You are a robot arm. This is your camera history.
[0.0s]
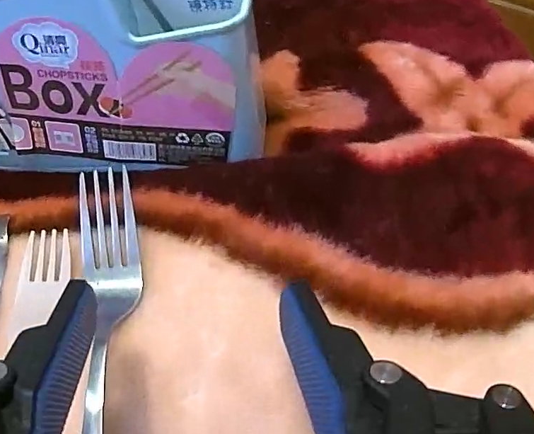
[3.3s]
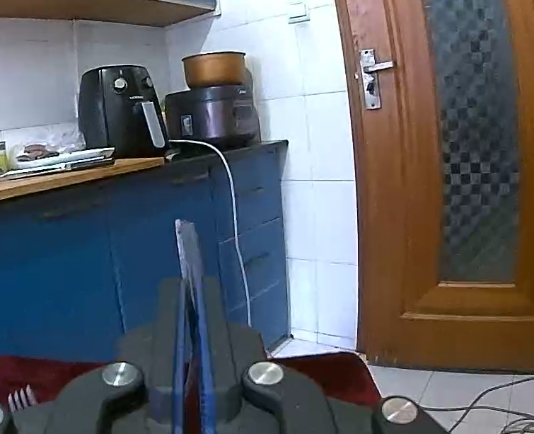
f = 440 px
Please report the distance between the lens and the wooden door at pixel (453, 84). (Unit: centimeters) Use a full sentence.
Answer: Along the camera's viewing axis, the wooden door at pixel (453, 84) is 115.1 cm out.
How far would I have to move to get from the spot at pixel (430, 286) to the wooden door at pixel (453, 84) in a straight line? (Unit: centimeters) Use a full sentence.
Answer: The Euclidean distance from the spot at pixel (430, 286) to the wooden door at pixel (453, 84) measures 62.0 cm.
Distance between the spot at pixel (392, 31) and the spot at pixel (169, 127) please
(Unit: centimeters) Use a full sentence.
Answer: The 3D distance between the spot at pixel (392, 31) and the spot at pixel (169, 127) comes to 80.3 cm.
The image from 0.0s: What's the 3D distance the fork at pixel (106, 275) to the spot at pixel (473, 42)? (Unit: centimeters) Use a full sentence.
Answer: The distance separating the fork at pixel (106, 275) and the spot at pixel (473, 42) is roughly 26.4 cm.
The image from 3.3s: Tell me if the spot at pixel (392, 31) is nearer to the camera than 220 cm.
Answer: yes
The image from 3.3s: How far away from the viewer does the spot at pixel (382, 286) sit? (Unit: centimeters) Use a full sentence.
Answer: The estimated depth of the spot at pixel (382, 286) from the camera is 139.3 cm.
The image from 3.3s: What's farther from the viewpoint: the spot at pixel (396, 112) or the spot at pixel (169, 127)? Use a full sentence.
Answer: In terms of distance to the camera, between the spot at pixel (396, 112) and the spot at pixel (169, 127) the larger belongs to the spot at pixel (169, 127).
